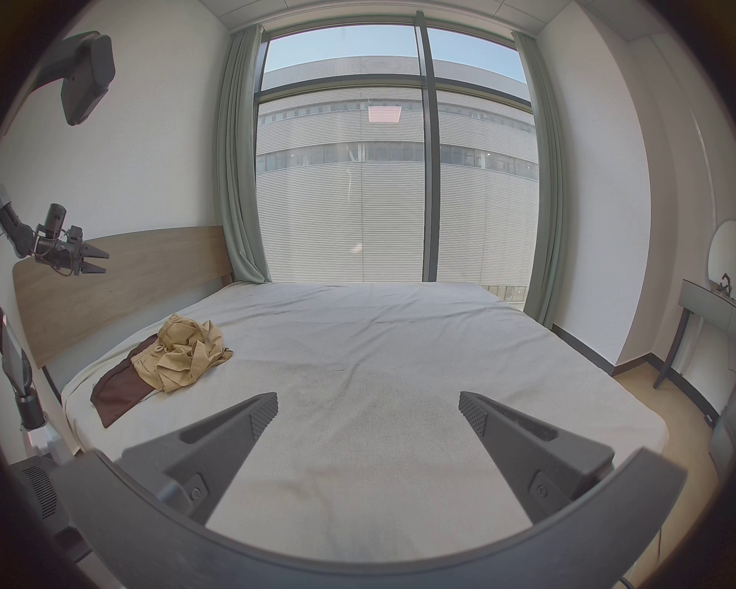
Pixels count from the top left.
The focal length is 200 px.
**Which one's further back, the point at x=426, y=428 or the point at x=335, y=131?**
The point at x=335, y=131.

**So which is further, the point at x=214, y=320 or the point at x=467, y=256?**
The point at x=467, y=256.

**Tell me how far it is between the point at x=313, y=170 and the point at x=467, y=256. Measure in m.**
1.38 m.

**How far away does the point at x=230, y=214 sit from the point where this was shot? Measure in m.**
1.25 m.

